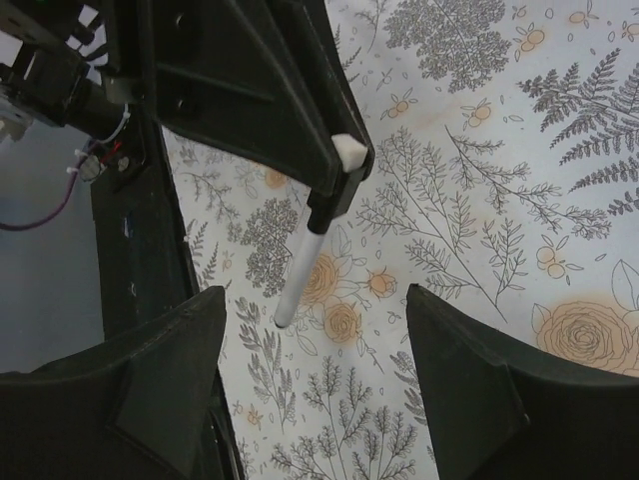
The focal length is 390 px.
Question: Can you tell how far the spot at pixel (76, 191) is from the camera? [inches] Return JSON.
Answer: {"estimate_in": 21.2}

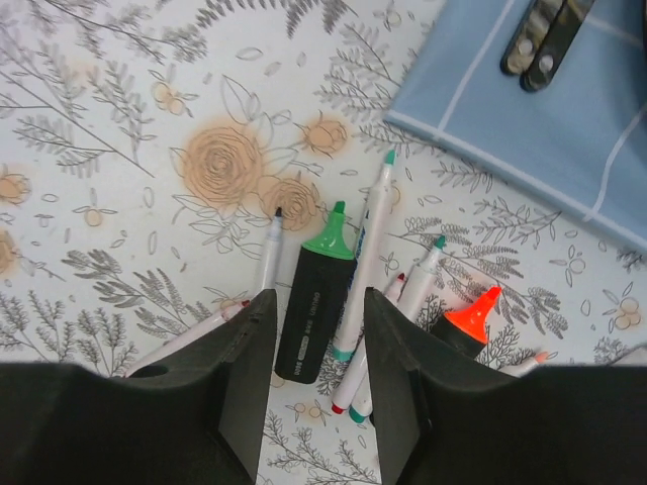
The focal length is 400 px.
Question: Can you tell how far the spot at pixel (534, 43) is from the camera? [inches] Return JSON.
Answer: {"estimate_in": 7.1}

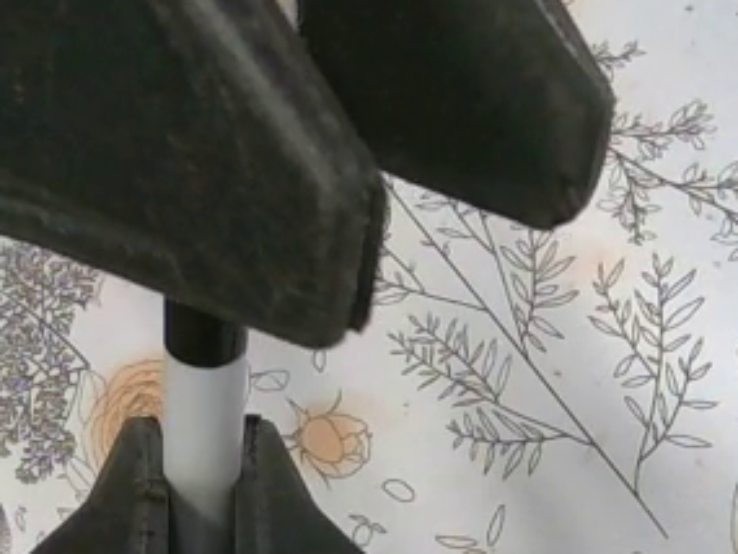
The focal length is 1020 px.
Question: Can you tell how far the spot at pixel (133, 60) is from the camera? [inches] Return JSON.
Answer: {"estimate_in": 2.8}

